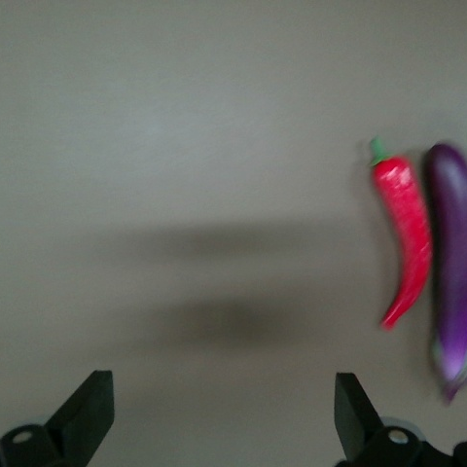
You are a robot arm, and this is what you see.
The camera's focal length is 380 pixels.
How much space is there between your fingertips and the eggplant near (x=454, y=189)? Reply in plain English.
roughly 26.0 cm
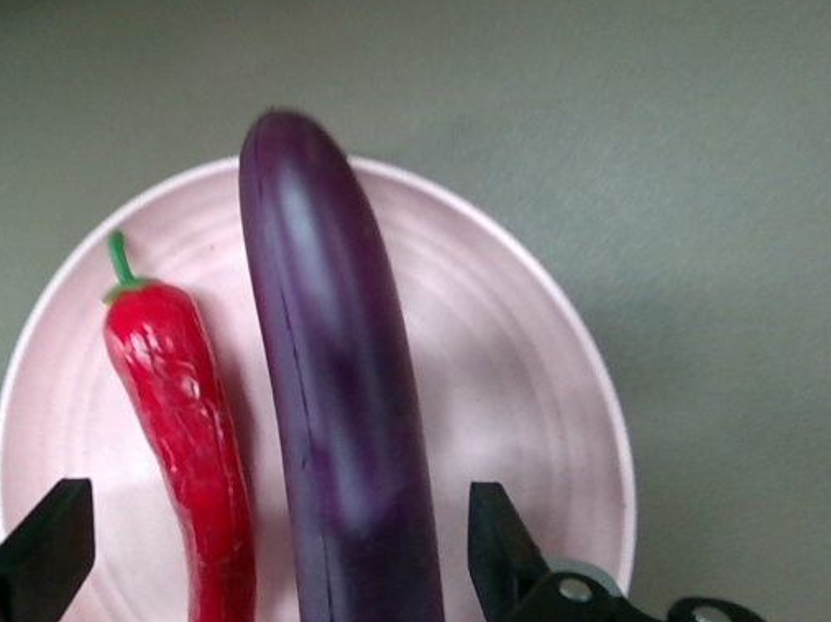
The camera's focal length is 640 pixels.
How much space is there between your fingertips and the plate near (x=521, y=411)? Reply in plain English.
roughly 7.9 cm
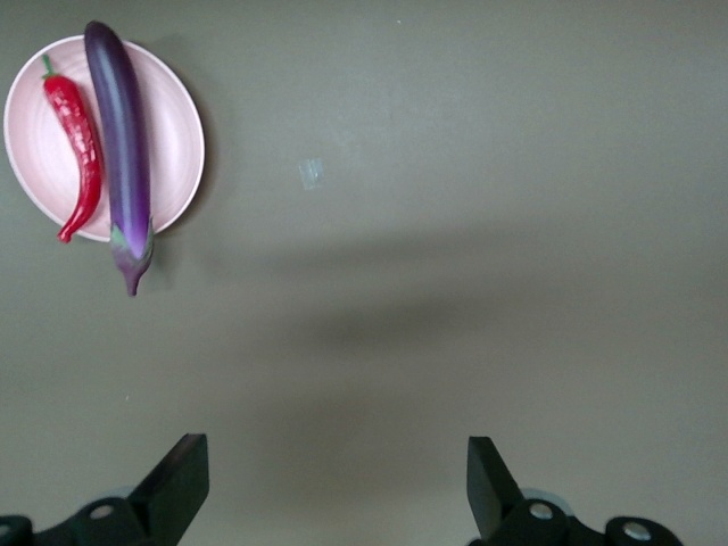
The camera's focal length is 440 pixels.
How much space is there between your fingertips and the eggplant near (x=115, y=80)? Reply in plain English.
roughly 40.3 cm
